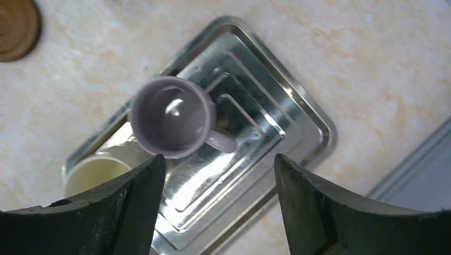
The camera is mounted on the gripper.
(1) Looking at the image, how far left or right of the fingertips is the glossy handle (millimetres)? Format: JSON Count right as positive.
Solution: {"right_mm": -4}
(2) How much more must the gripper move forward for its fingers to be level with the glossy handle (millimetres)? Format: JSON
Solution: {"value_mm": 77}
